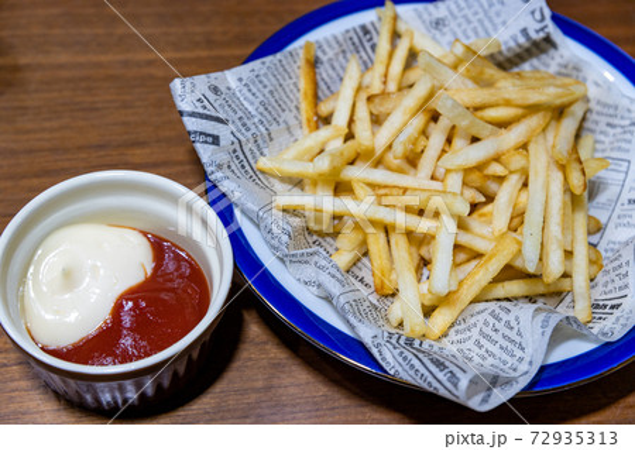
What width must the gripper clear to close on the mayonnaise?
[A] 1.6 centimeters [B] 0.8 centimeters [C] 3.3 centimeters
[C]
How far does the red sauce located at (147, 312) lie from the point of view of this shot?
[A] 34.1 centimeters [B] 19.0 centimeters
[A]
